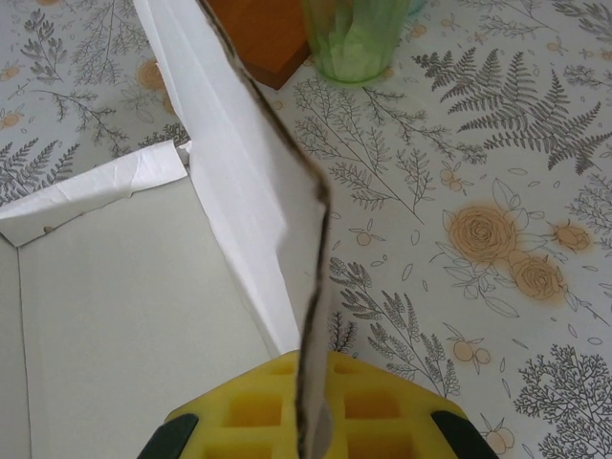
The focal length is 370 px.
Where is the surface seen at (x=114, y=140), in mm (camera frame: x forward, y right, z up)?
(295, -155, 71)

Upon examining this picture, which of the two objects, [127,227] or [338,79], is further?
[338,79]

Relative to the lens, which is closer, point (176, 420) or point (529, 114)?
point (176, 420)

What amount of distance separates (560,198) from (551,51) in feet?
0.461

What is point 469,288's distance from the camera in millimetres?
230

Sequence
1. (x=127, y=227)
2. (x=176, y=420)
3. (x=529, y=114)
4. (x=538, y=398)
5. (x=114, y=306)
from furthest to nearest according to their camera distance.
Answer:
(x=529, y=114)
(x=127, y=227)
(x=114, y=306)
(x=538, y=398)
(x=176, y=420)

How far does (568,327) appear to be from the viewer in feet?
0.713

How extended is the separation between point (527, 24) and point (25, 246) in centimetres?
43.2

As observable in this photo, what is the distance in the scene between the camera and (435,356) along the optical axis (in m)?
0.216

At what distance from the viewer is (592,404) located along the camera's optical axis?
0.200 metres

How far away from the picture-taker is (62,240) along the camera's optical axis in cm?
25.4

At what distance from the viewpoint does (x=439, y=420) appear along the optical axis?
6.1 cm

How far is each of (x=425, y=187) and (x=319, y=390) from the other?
214 millimetres

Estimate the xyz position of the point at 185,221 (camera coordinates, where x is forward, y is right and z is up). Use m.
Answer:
(0.260, -0.086, 0.005)

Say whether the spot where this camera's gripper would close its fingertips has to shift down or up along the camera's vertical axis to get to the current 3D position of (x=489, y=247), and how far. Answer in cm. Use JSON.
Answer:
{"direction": "up", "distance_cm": 2.4}

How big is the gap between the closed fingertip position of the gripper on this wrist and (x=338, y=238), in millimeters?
160

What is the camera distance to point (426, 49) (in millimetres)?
314

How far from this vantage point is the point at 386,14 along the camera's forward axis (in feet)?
0.777

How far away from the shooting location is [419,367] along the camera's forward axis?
214 millimetres

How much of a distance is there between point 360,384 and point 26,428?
9.24 inches

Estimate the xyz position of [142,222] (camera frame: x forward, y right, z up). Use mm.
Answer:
(259, -116, 5)

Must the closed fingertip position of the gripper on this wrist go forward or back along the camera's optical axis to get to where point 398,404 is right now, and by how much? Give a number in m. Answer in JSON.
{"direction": "back", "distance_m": 0.025}

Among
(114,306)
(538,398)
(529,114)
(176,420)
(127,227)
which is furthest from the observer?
(529,114)

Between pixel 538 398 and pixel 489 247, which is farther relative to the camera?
pixel 489 247

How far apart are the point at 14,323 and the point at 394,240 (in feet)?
0.808

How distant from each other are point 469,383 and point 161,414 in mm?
176

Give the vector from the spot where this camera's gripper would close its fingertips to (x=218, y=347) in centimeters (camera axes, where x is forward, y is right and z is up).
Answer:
(12.8, -5.5, -3.5)
